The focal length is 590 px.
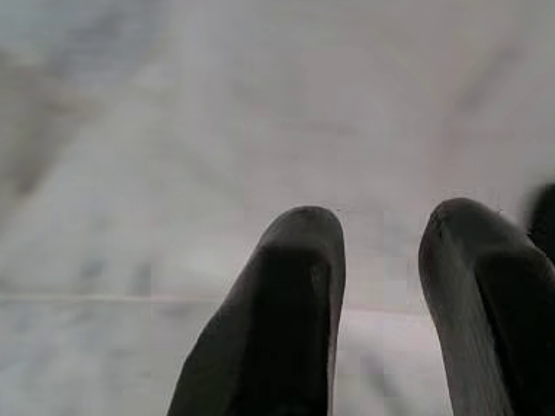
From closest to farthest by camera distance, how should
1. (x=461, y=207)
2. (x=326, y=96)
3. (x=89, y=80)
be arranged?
(x=461, y=207)
(x=326, y=96)
(x=89, y=80)

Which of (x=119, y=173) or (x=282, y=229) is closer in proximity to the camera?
(x=282, y=229)

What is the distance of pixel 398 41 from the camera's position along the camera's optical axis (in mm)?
675

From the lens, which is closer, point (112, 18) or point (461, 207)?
point (461, 207)

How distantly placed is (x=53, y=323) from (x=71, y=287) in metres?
0.058

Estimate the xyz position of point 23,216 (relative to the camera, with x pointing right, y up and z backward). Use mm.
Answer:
(-341, -10, -843)

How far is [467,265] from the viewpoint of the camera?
74 millimetres

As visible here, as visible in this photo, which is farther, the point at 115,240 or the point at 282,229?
the point at 115,240

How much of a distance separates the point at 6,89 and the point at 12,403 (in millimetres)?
429

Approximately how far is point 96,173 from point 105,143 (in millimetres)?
42

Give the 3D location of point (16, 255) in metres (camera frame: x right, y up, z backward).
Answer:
(-0.352, -0.063, -0.849)

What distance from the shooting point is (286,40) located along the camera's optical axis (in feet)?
2.338

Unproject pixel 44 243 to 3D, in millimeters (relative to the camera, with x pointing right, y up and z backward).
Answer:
(-311, -47, -835)

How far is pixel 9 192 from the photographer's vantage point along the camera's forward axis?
84.7cm

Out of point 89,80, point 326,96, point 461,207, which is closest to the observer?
point 461,207

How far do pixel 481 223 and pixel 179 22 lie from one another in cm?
72.4

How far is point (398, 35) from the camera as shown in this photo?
2.216 feet

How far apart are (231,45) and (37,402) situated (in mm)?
546

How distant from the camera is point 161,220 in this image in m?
0.775

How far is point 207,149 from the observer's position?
74.8 cm

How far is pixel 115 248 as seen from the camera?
2.630ft

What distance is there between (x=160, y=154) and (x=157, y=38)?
147 mm

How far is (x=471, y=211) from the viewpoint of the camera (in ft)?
0.295
